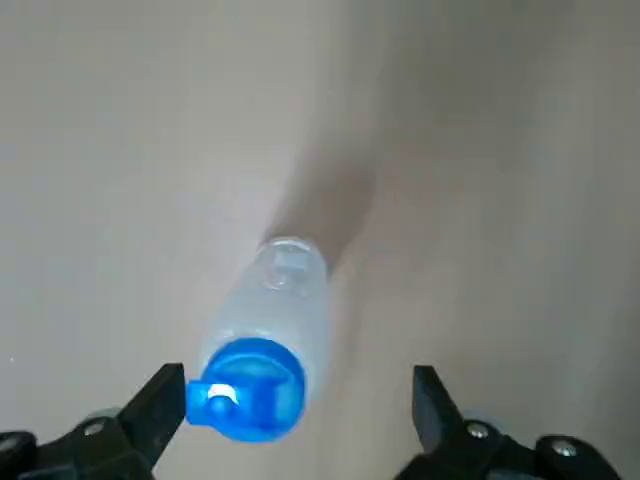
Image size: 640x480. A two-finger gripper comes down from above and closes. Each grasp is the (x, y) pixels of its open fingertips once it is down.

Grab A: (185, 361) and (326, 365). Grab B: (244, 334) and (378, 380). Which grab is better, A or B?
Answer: A

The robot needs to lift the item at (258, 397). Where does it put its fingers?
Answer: [[188, 350], [328, 386]]

